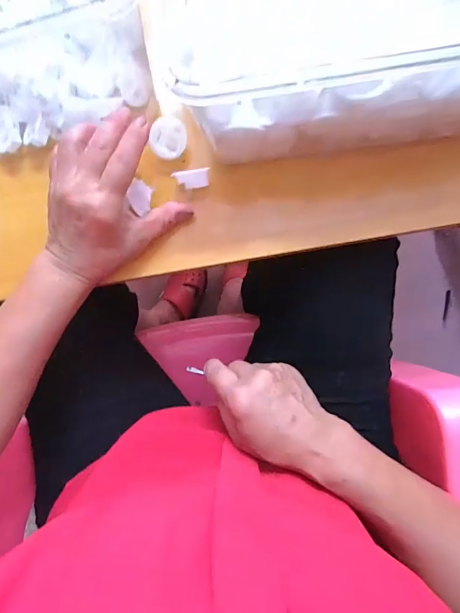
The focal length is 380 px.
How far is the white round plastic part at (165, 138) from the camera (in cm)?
33.0
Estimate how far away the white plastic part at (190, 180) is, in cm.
32.9
